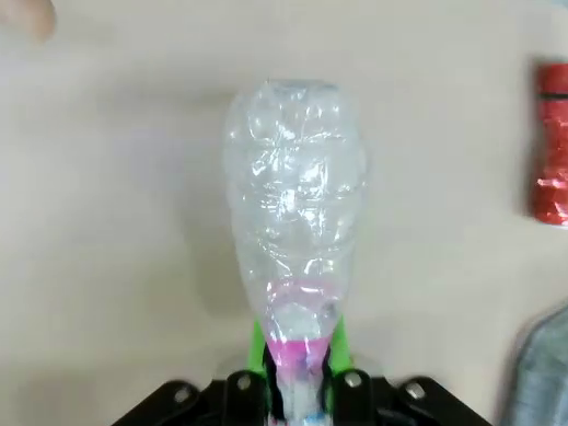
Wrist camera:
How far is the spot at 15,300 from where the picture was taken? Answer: 18.8 centimetres.
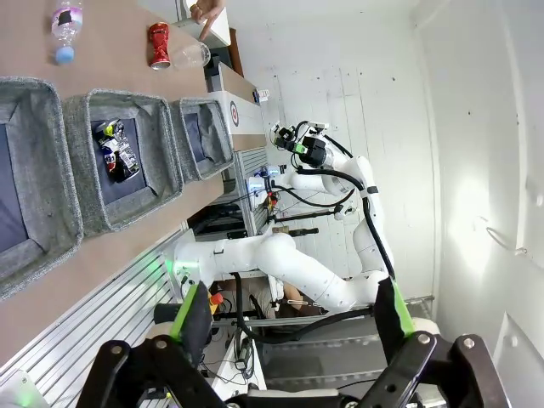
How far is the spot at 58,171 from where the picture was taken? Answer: 32.4 centimetres.
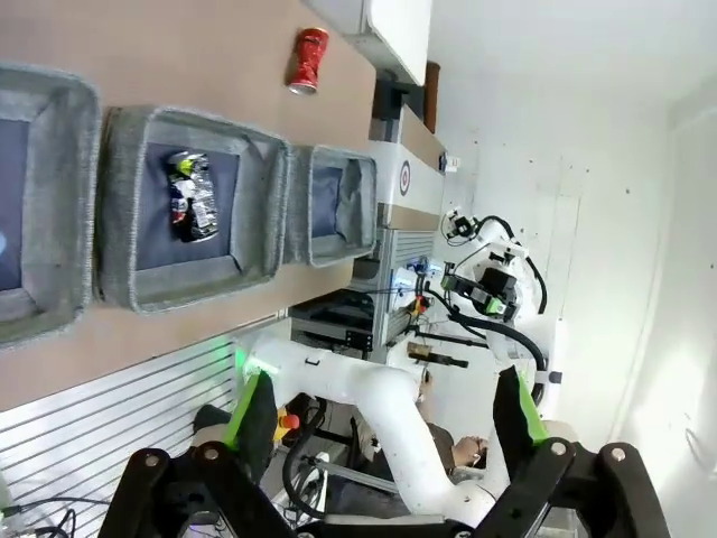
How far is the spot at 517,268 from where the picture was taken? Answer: 77.2 centimetres.
